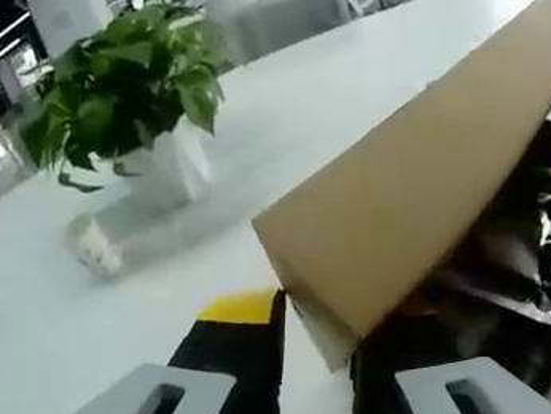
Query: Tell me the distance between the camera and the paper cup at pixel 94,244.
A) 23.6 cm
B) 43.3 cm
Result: B)
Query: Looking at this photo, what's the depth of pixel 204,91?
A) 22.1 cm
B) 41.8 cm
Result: B)
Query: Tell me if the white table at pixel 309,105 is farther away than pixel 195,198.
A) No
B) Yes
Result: B)
